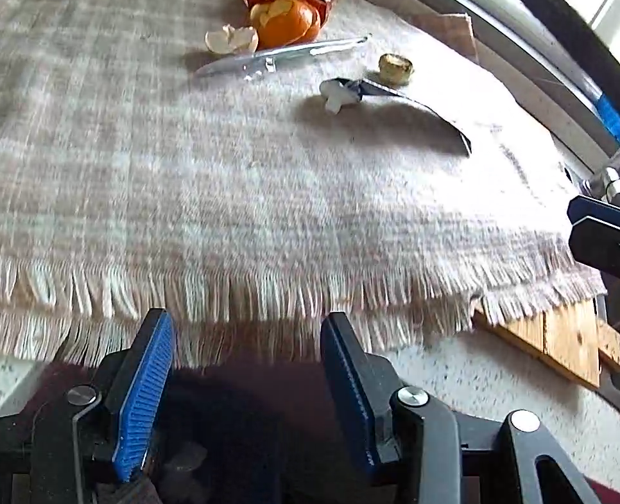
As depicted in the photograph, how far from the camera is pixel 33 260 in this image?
0.517ft

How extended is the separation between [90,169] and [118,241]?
49mm

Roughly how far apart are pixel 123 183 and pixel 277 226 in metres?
0.09

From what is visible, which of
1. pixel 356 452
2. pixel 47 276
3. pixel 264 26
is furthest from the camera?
pixel 264 26

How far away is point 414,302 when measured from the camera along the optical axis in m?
0.24

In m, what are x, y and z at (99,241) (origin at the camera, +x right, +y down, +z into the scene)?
(-0.104, -0.004, 0.177)

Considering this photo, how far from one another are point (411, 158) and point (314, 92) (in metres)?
0.10

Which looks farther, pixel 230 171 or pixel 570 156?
pixel 570 156

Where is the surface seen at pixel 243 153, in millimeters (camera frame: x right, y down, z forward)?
(-42, -63, 246)

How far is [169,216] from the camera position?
0.654 feet

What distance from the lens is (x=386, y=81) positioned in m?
0.38

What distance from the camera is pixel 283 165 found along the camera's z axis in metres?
0.25

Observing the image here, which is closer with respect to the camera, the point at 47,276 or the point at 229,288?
the point at 47,276

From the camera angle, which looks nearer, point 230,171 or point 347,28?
point 230,171

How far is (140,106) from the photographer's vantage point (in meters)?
0.23

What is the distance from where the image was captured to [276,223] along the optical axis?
22.5cm

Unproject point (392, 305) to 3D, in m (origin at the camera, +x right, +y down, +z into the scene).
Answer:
(0.050, 0.032, 0.232)

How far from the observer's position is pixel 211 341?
197mm

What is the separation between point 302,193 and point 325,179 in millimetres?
23

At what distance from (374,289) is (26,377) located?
0.622 ft

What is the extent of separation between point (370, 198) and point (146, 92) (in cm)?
16.9

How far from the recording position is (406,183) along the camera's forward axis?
0.913 feet

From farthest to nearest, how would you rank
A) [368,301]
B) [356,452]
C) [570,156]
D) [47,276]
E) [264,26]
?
1. [570,156]
2. [264,26]
3. [368,301]
4. [47,276]
5. [356,452]
